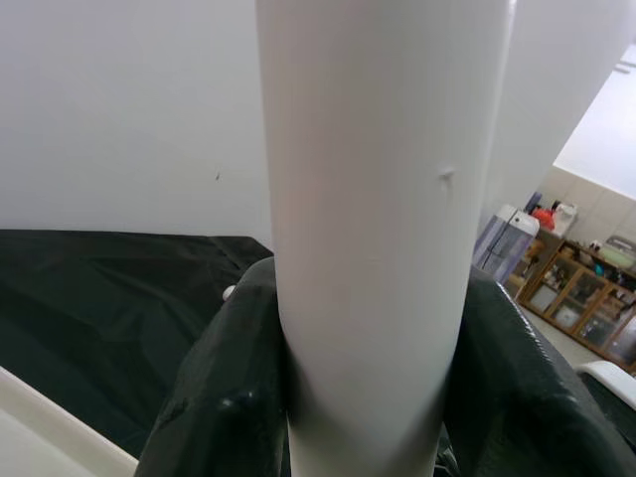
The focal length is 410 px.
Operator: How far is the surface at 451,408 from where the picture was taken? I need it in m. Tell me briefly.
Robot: 0.067 m.
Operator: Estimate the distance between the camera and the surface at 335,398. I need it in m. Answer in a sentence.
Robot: It's about 0.064 m away.
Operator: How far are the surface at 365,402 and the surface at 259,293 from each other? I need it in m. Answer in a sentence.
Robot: It comes to 0.024 m.
